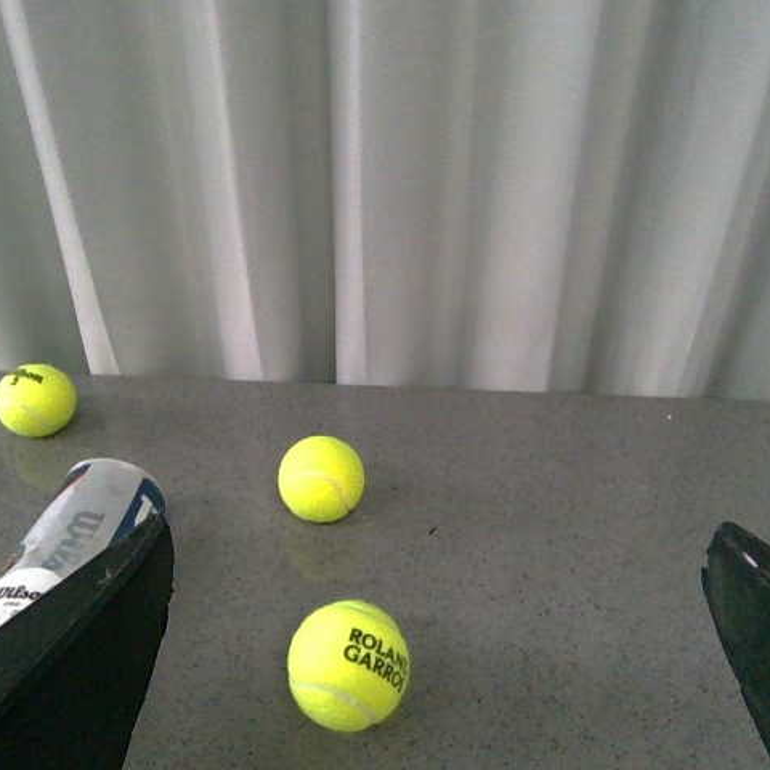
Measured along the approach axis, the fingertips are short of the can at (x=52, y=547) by 8.3 inches.
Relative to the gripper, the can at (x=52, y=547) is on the left.
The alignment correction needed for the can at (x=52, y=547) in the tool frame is 8.1 inches to the left and 8.1 inches down.
